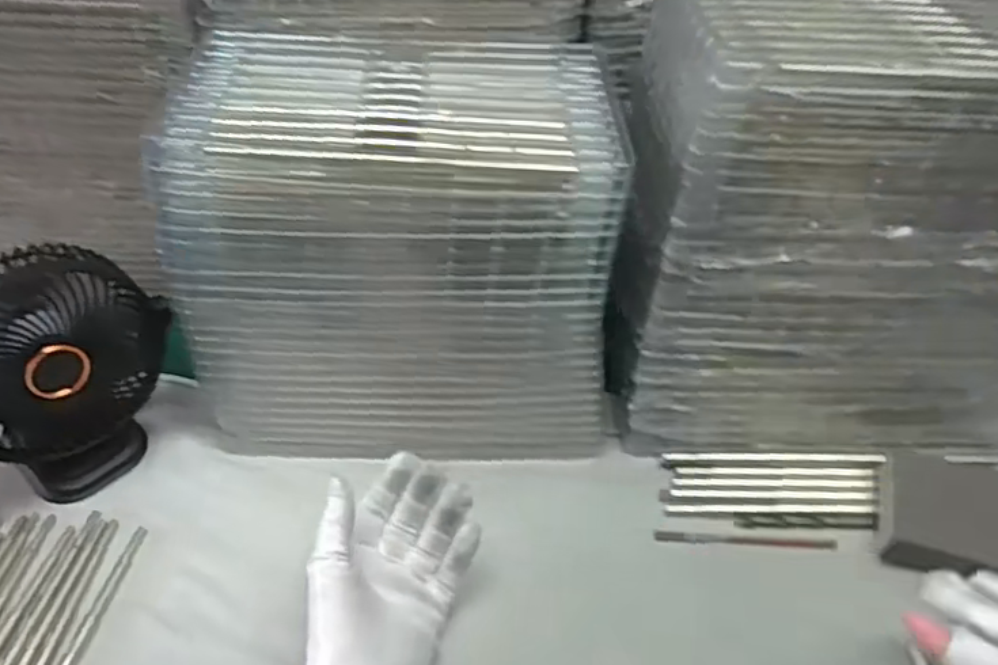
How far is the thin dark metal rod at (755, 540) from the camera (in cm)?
51.3
